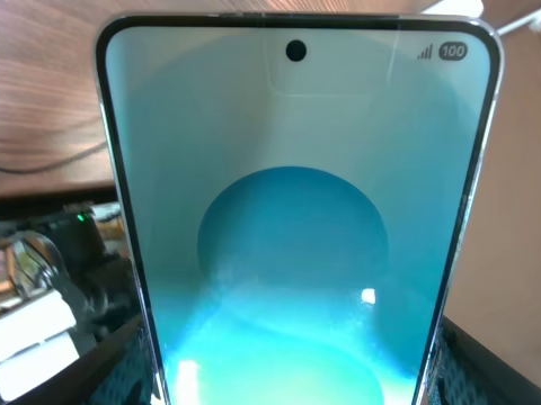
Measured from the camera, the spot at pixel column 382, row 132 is 7 centimeters away.
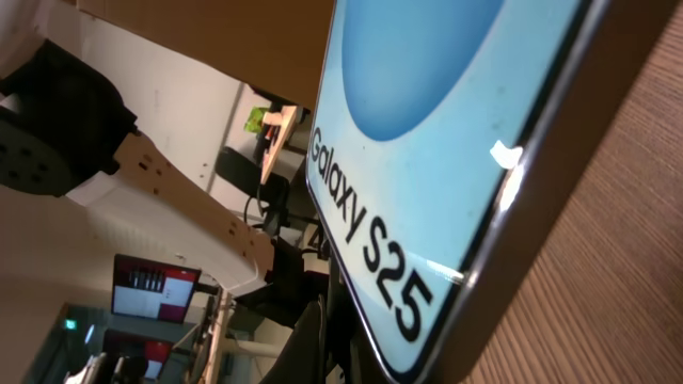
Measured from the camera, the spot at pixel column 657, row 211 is 20 centimeters away.
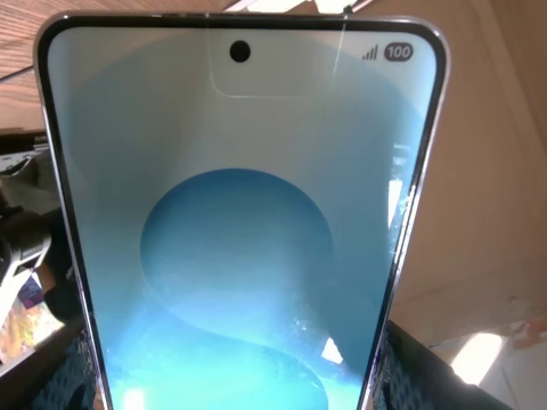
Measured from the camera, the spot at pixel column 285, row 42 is 6 centimeters away.
